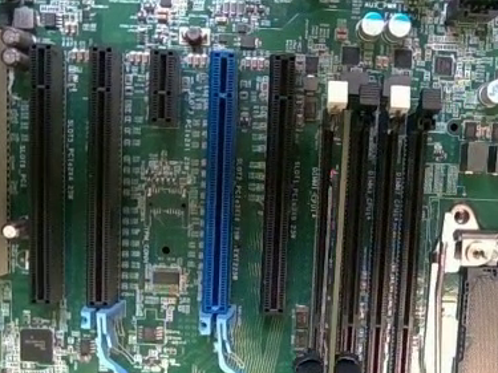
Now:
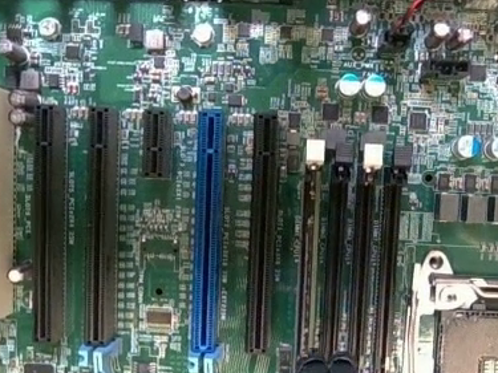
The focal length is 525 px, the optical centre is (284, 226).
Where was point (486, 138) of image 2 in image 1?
out of view
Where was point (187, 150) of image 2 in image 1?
[197, 97]
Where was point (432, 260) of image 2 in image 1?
[457, 215]
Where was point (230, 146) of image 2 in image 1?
[243, 92]
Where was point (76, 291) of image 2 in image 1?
[76, 250]
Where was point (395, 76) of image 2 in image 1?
[419, 17]
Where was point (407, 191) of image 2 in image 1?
[431, 141]
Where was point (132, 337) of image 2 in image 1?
[137, 300]
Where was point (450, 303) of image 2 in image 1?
[477, 260]
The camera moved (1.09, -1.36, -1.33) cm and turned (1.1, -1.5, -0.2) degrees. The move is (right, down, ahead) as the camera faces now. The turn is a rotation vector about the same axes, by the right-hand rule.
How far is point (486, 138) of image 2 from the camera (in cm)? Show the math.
Same point in image 1: out of view, so can't triangulate
Depth by eye ≈ 20.0 cm
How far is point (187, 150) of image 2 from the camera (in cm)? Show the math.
Same point in image 1: (197, 97)
Lens distortion: small
Corrected for the turn = (197, 97) rotated by (-1.1, 1.5, 0.2) degrees = (212, 108)
Disparity in y = 108 - 150 = -42 px
Pixels from centre = 108 - 226 = -118 px
Depth = (focal length * move down - pixels from centre * move ahead) / disparity = (525 * (-1.36) - (-118) * (-1.33)) / (-42) = (-714 - 156.94) / (-42) = -870.94 / (-42) = 20.7 cm
